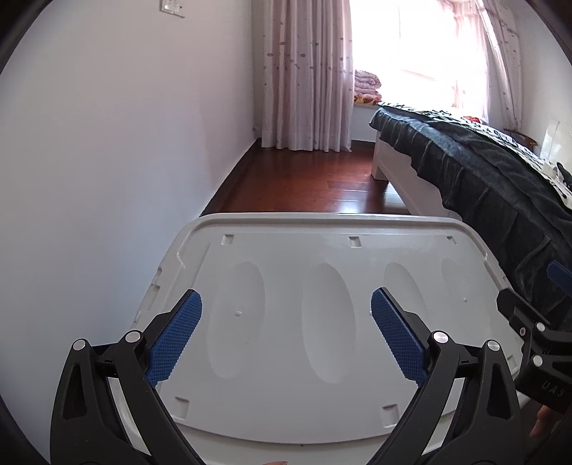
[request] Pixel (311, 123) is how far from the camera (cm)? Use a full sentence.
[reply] The camera is separated from pixel (311, 123) by 172.4 centimetres.
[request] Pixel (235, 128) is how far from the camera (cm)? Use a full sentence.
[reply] The camera is separated from pixel (235, 128) by 129.9 centimetres.
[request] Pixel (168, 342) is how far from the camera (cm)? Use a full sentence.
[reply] The camera is separated from pixel (168, 342) by 7.1 centimetres.
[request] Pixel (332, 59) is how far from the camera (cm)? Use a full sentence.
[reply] The camera is separated from pixel (332, 59) by 134.8 centimetres.
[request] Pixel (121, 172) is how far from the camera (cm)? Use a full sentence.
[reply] The camera is separated from pixel (121, 172) by 42.7 centimetres.
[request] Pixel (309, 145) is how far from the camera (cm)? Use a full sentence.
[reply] The camera is separated from pixel (309, 145) by 185.1 centimetres.
